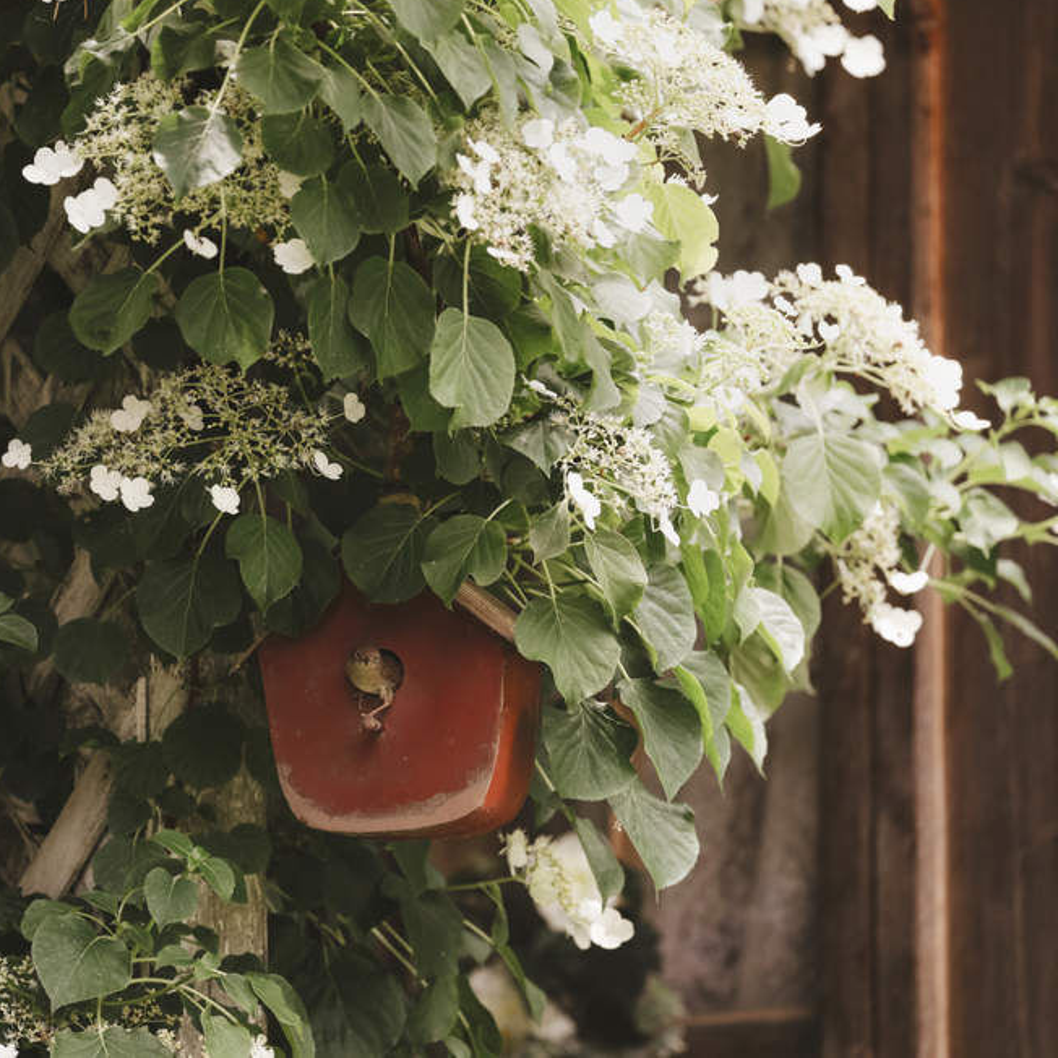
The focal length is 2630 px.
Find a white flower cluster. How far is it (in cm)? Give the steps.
Location: (190, 440)
Edge pixels: (8, 463), (326, 421)
Size in pixels = √((326 − 8)² + (463 − 421)²) = 321 px
Real size ≈ 19.6 cm
Distance from the camera = focal length × real size ÷ size in pixels = 2630 × 19.6 ÷ 321 = 160.6 cm
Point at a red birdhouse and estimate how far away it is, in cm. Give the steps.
Location: (411, 735)
Edge pixels: (268, 706), (537, 732)
Size in pixels = √((537 − 268)² + (732 − 706)²) = 270 px
Real size ≈ 16.4 cm
Distance from the camera = focal length × real size ÷ size in pixels = 2630 × 16.4 ÷ 270 = 159.7 cm
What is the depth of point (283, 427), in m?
1.605
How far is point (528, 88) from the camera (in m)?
1.473
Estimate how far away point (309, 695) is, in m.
1.629
